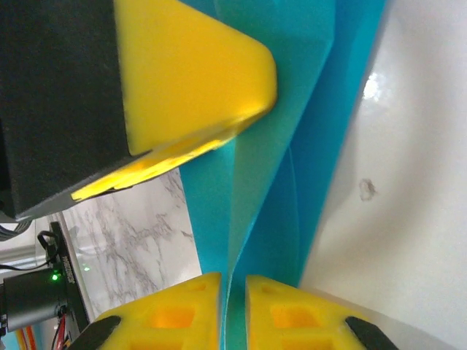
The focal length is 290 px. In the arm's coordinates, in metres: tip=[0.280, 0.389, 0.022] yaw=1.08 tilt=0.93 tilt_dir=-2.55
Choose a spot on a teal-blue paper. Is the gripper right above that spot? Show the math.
Teal-blue paper: pixel (255, 192)
Going straight down, the gripper lands at: (235, 288)
Offset right in the image ≈ 0.010 m
Offset up in the image ≈ 0.032 m
Image right, in the arm's axes = (cos(yaw), sin(yaw)) = (cos(1.08), sin(1.08)) = (0.471, 0.882)
Image up, in the arm's axes = (-sin(yaw), cos(yaw)) = (-0.882, 0.471)
Move = offset right * image right + offset up * image up = 0.010 * (0.471, 0.882) + 0.032 * (-0.882, 0.471) = (-0.024, 0.024) m
New position = tip + move = (0.280, 0.389) + (-0.024, 0.024) = (0.256, 0.413) m
Distance to move = sqrt((-0.024)^2 + 0.024^2) = 0.034 m
Lined up (within 0.02 m)? 0.034 >= 0.02, so no
